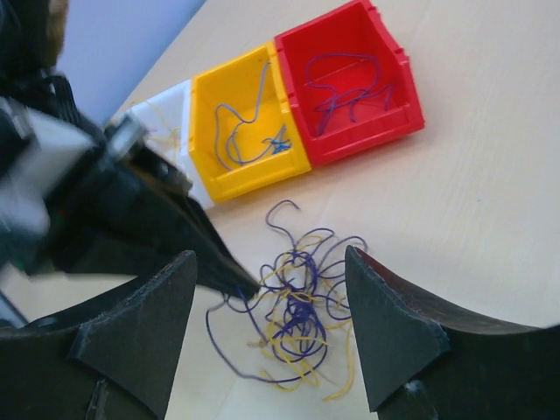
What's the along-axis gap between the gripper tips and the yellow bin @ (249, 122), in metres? Estimated 0.316 metres.
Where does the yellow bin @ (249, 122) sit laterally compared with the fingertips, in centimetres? Best guess: 3.7 centimetres to the left.
